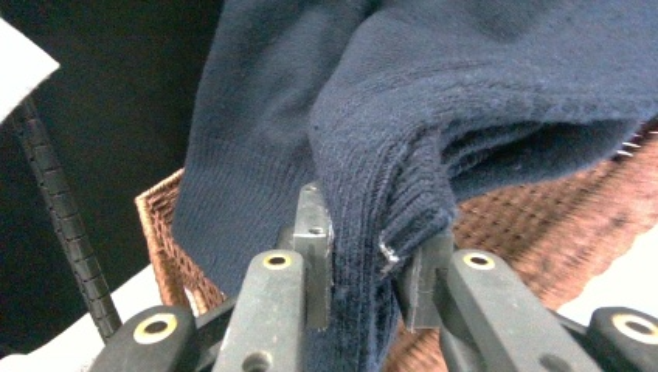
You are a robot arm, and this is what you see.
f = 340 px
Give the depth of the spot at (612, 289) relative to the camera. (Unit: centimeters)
23.6 cm

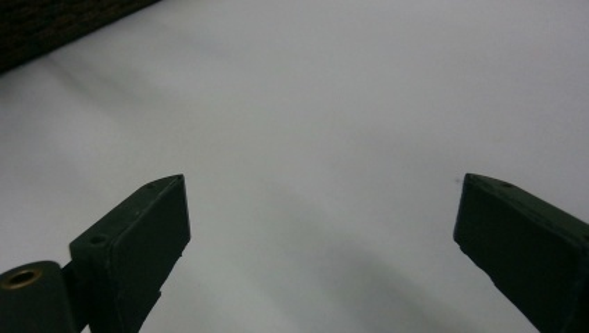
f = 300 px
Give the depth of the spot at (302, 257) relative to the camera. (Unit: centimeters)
14.6 cm

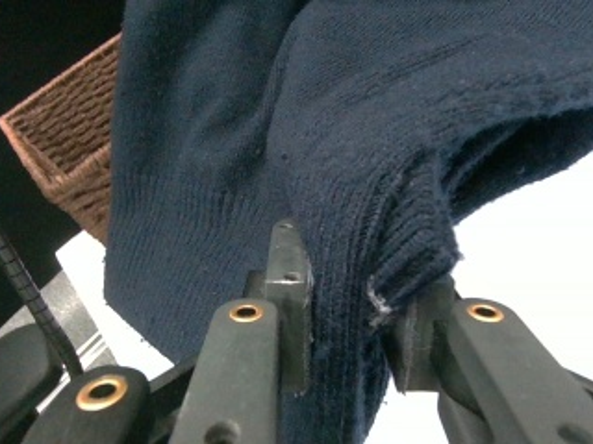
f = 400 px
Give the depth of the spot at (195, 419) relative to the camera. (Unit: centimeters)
5.0 cm

